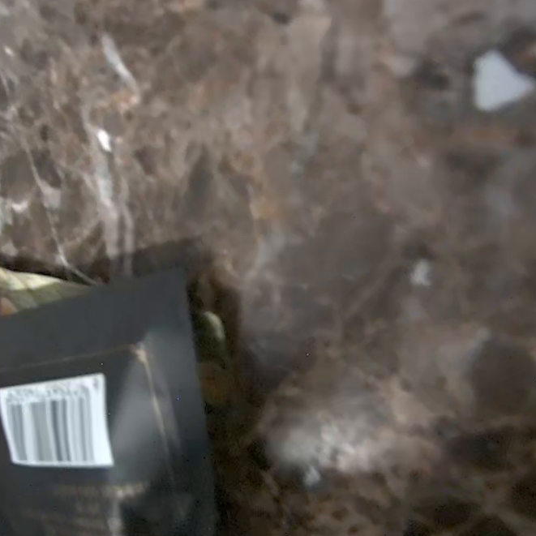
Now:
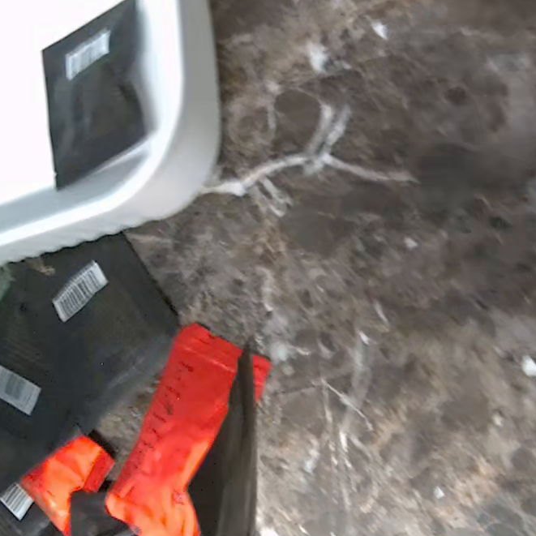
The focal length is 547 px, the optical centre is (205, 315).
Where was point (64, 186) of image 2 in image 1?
out of view
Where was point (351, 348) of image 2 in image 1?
[86, 171]
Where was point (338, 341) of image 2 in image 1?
[62, 163]
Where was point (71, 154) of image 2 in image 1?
out of view
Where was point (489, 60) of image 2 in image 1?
out of view
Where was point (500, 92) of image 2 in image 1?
out of view
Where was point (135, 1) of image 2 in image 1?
out of view
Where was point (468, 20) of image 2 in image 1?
out of view
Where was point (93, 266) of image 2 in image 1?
out of view
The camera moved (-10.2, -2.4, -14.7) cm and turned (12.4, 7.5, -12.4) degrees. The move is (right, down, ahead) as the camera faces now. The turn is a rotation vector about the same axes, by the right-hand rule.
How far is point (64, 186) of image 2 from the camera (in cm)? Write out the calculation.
Same point in image 1: out of view, so can't triangulate
Depth ≈ 33.6 cm
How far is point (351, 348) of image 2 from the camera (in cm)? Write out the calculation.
Same point in image 1: (86, 171)
Lens distortion: small, but non-square pixels can throw off triangulation
Depth ≈ 25.5 cm
